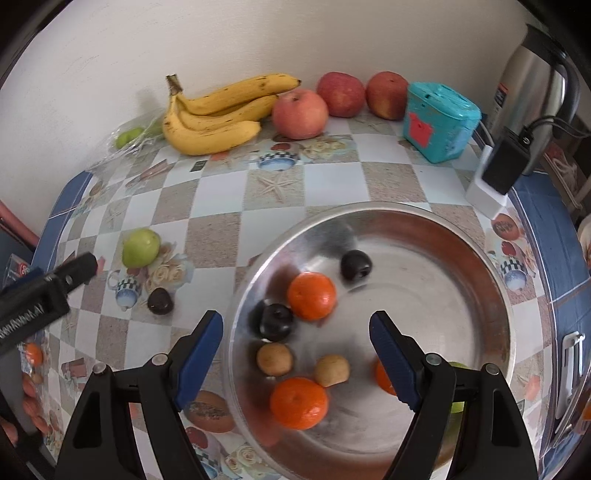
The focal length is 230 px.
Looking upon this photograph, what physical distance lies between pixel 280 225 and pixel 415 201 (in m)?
0.14

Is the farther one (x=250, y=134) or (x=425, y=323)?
(x=250, y=134)

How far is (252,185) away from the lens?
0.813ft

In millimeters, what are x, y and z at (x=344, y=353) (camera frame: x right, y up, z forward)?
(40, -79, 164)

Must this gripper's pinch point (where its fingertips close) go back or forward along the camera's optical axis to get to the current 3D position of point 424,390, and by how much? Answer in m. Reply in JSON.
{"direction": "back", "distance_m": 0.074}

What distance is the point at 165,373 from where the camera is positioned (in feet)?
0.21

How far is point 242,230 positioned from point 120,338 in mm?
195

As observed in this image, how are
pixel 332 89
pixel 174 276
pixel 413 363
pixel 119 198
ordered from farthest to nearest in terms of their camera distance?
pixel 119 198, pixel 332 89, pixel 174 276, pixel 413 363

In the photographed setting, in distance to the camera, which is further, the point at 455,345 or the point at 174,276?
the point at 174,276

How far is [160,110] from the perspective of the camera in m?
0.33

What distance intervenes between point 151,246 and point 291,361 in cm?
18.5

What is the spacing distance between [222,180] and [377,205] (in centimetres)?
18.6

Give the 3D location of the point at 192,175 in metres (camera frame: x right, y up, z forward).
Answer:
(-0.139, 0.107, 0.275)

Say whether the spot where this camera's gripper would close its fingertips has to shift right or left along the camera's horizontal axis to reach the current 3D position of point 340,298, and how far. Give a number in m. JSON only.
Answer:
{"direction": "right", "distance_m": 0.037}

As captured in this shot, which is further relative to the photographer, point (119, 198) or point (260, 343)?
point (119, 198)

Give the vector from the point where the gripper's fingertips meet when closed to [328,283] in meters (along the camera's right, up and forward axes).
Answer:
(0.024, 0.015, 0.036)

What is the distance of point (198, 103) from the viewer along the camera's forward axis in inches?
10.67

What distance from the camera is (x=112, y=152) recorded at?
0.35 m

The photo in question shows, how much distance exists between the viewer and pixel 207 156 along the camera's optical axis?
0.29 meters

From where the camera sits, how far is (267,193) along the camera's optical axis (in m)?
0.24

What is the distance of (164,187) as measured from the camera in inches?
10.90

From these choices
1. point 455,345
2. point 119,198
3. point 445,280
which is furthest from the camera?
point 119,198

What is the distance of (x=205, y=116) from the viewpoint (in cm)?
29.7

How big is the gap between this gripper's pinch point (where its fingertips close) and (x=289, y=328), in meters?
0.04

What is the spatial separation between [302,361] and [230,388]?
6.1 cm

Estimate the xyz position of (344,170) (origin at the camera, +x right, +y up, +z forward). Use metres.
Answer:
(0.057, 0.094, 0.241)

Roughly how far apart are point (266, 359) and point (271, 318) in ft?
0.10
